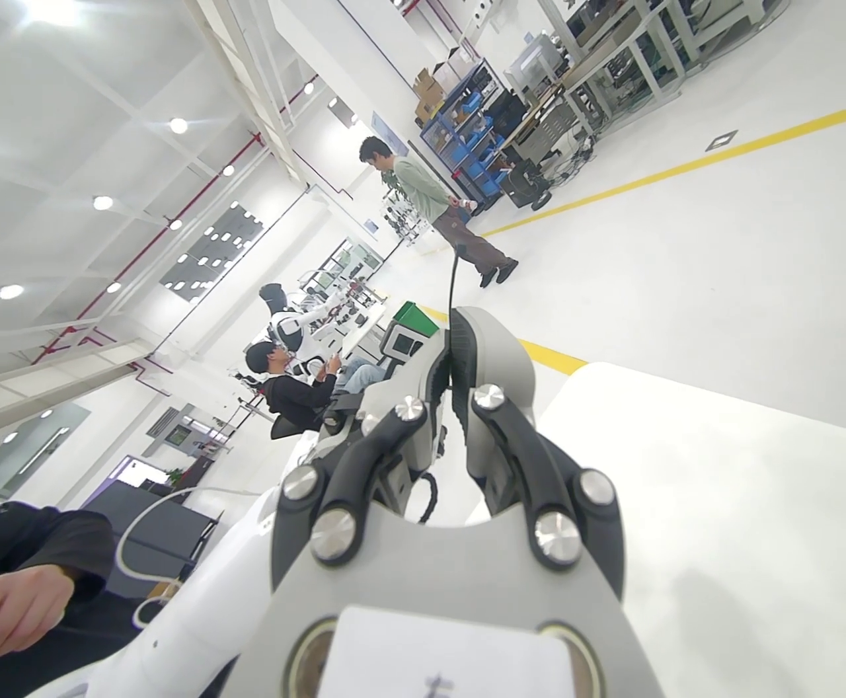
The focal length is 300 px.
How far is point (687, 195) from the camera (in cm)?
165.8
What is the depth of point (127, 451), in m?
4.867
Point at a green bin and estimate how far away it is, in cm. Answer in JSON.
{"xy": [410, 316], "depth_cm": 262.5}
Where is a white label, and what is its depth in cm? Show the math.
Pixel: (383, 653)
Endpoints: (330, 652), (568, 652)
Size in the image = 568 - 330 = 238 px
Real size: about 3.5 cm
Distance from the camera = focal length * real size / size in the image = 300 * 3.5 / 238 = 4.4 cm
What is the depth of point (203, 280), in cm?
590.4
